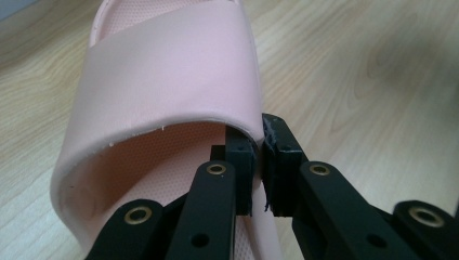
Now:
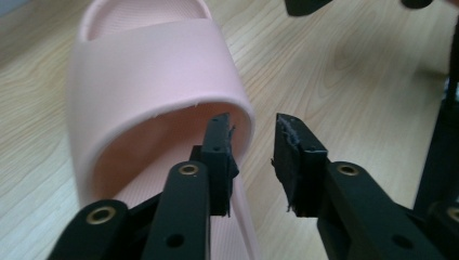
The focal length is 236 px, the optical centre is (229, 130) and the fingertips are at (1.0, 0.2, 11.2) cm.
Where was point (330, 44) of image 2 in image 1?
[364, 50]
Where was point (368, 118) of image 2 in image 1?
[401, 134]
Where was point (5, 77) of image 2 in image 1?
[23, 73]
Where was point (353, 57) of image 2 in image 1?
[388, 65]
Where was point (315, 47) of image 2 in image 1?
[347, 52]
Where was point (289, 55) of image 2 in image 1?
[318, 60]
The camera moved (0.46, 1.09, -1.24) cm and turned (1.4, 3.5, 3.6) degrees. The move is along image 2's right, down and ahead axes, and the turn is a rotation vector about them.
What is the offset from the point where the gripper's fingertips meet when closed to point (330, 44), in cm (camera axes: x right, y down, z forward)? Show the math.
In image 1: (364, 50)
Lens distortion: small
Corrected for the turn = (364, 50) rotated by (-1.4, -3.5, -3.6) degrees = (340, 51)
Disparity in x = 340 - 330 = 10 px
Pixels from centre = 340 - 229 = 111 px
Depth = (focal length * move right - pixels from centre * move ahead) / disparity = (236 * 0.46 - 111 * (-1.24)) / 10 = (108.56 - (-137.64)) / 10 = 246.2 / 10 = 24.6 cm
Right of the camera = (x - centre x) * depth / focal length = (330 - 229) * 24.6 / 236 = 10.5 cm
Down from the camera = (y - centre y) * depth / focal length = (44 - 130) * 24.6 / 236 = -9.0 cm
From the fingertips = (right, down, depth) - fingertips = (10.5, -9.0, 24.6) - (1.0, 0.2, 11.2) = (9.5, -9.2, 13.4) cm
If I closed now, would that point be between the fingertips? no
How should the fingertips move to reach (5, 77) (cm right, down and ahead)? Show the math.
In image 1: (23, 73)
Lens distortion: small
Corrected for the turn = (23, 73) rotated by (-1.4, -3.5, -3.6) degrees = (-6, 90)
Disparity in y = 90 - 77 = 13 px
Pixels from centre = 90 - 130 = -40 px
Depth = (focal length * move down - pixels from centre * move ahead) / disparity = (236 * 1.09 - (-40) * (-1.24)) / 13 = (257.24 - 49.6) / 13 = 207.64 / 13 = 16.0 cm
Right of the camera = (x - centre x) * depth / focal length = (5 - 229) * 16.0 / 236 = -15.2 cm
Down from the camera = (y - centre y) * depth / focal length = (77 - 130) * 16.0 / 236 = -3.6 cm
From the fingertips = (right, down, depth) - fingertips = (-15.2, -3.6, 16.0) - (1.0, 0.2, 11.2) = (-16.2, -3.8, 4.8) cm
If I closed now, would that point be between the fingertips? no
